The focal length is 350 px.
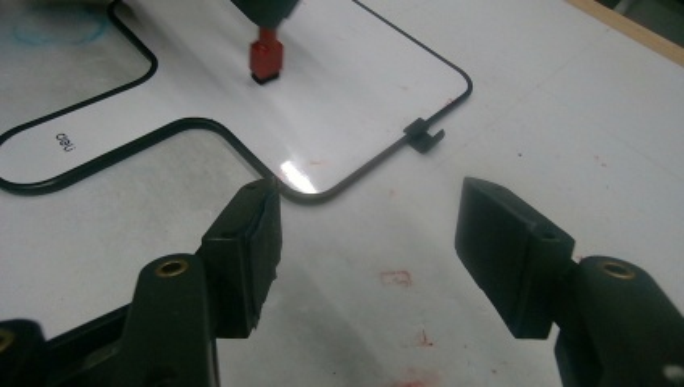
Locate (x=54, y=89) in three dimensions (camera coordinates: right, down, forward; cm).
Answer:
(-15.2, -5.5, 18.4)

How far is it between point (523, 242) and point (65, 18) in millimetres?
280

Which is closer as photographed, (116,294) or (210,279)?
(210,279)

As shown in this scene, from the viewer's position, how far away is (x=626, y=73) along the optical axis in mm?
287

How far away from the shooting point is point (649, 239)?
19.2 centimetres

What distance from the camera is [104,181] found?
158 mm

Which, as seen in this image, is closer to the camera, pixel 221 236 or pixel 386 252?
pixel 221 236

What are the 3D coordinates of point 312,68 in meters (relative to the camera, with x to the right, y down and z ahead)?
(-0.018, -0.079, 0.221)

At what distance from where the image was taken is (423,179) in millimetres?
189

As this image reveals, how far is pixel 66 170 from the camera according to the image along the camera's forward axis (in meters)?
0.155

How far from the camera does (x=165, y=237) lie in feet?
0.488

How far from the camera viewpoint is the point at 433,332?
5.69 inches

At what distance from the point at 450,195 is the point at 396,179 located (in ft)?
0.100

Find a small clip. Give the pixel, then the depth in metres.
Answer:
(423,136), 0.202 metres

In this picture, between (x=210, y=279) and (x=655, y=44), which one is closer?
(x=210, y=279)

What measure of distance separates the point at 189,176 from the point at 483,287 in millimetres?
137

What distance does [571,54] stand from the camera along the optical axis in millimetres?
291

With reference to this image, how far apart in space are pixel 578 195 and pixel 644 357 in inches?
7.11
